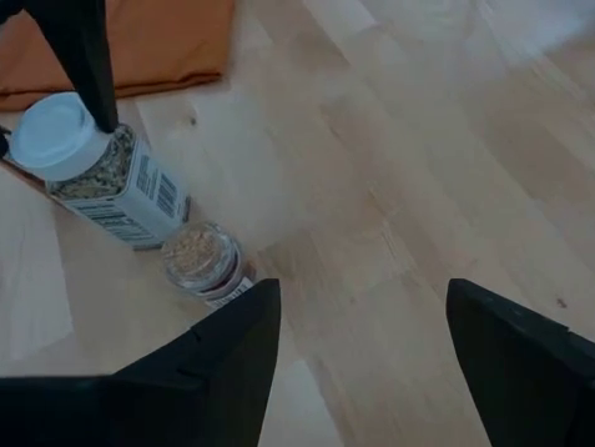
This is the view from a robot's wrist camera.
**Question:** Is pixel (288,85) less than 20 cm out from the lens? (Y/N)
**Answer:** N

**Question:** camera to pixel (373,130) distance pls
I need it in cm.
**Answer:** I'd say 29.6 cm.

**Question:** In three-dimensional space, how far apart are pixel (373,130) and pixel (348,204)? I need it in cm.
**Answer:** About 6.4 cm apart.

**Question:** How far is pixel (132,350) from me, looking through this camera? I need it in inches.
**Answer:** It's roughly 10.2 in from the lens.

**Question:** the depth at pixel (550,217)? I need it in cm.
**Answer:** 24.1 cm or so.

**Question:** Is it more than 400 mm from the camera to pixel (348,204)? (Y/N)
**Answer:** N

